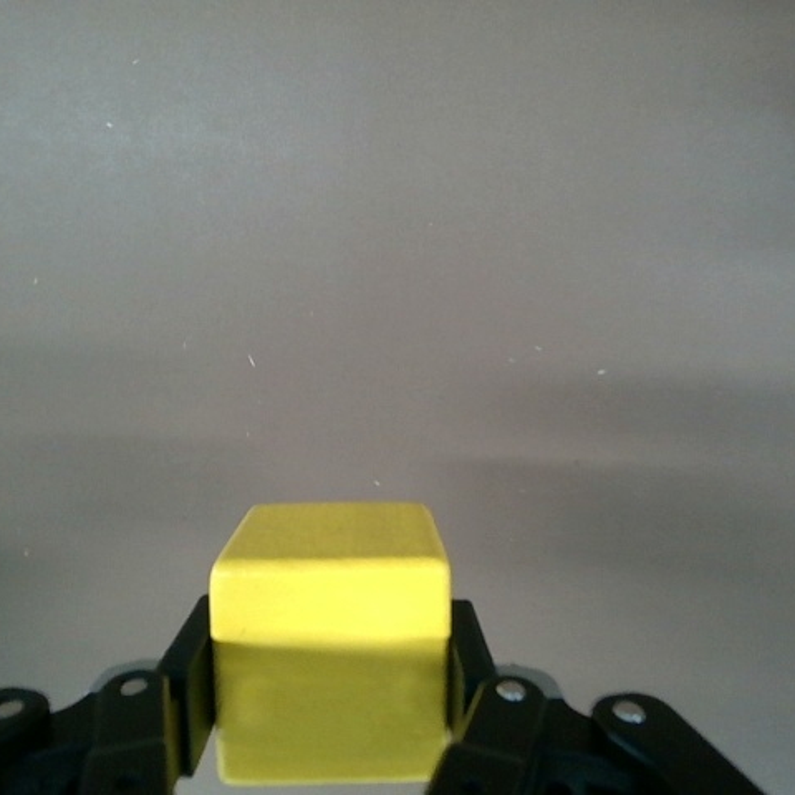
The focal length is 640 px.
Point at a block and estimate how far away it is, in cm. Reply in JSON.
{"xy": [332, 646], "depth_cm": 13.1}
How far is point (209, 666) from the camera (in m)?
0.14
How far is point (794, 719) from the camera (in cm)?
38.1
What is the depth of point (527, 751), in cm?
9.7
